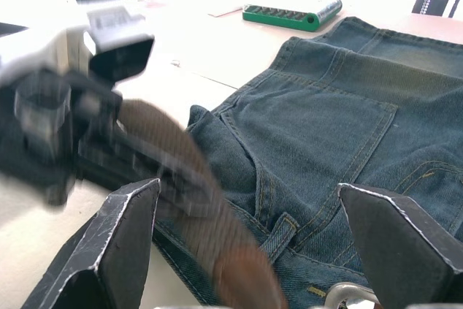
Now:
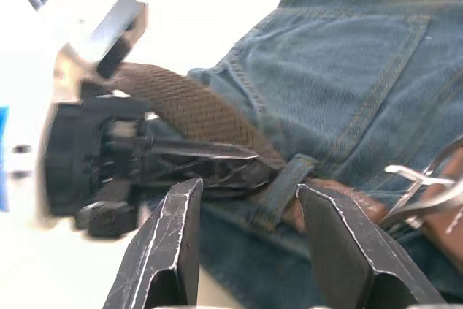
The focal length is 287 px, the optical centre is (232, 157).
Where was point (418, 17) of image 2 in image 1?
[388, 104]
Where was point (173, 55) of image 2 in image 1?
[176, 93]
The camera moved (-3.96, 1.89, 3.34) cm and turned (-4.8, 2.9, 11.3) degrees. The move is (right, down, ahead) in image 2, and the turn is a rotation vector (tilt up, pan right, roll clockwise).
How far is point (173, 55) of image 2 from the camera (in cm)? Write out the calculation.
In image 1: (176, 93)
Lens distortion: small
Corrected for the turn = (176, 93) rotated by (4.8, -2.9, -11.3) degrees = (145, 81)
Disparity in x = 145 - 173 = -28 px
Pixels from centre = 145 - 232 = -87 px
Depth = (focal length * move right - pixels from centre * move ahead) / disparity = (287 * (-3.96) - (-87) * 3.34) / (-28) = (-1136.52 - (-290.58)) / (-28) = -845.94 / (-28) = 30.2 cm
